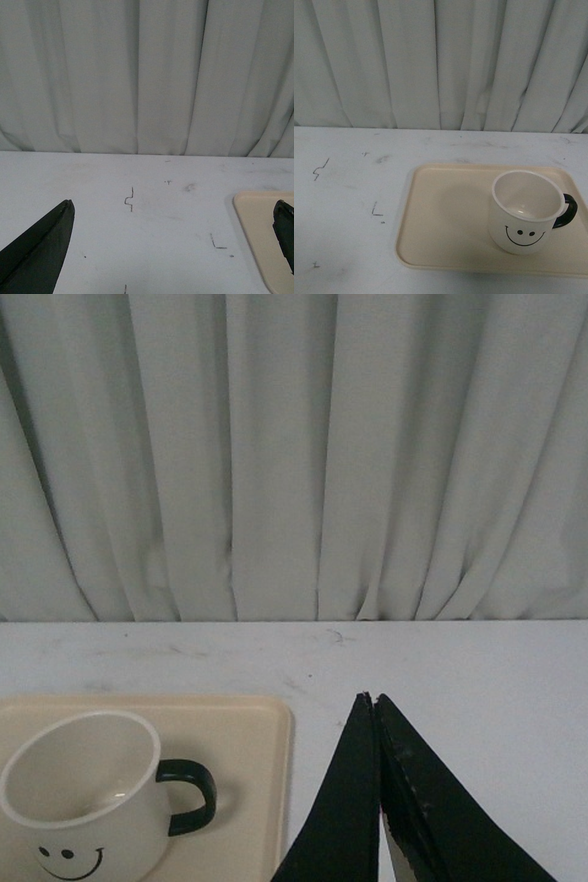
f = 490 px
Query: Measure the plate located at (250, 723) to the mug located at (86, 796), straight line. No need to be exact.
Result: 153 millimeters.
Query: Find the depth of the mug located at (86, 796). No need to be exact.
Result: 375 millimeters.
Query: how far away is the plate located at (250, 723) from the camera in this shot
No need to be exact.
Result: 469 millimeters.
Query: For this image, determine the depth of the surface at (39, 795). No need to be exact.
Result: 332 millimeters.
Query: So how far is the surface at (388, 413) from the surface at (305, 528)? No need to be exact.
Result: 149 millimeters.
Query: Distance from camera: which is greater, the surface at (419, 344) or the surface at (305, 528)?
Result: The surface at (305, 528).
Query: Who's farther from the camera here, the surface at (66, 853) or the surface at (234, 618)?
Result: The surface at (234, 618).
